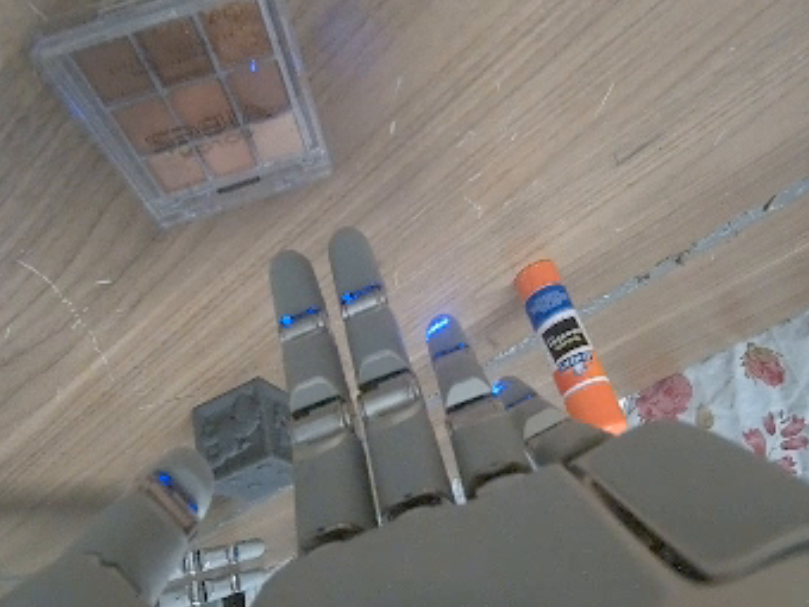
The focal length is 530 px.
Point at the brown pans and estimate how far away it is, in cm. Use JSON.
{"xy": [184, 120], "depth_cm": 18.0}
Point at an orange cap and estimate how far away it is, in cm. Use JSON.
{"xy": [596, 405], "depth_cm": 29.0}
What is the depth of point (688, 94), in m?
0.244
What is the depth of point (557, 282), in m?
0.323
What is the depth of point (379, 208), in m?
0.251
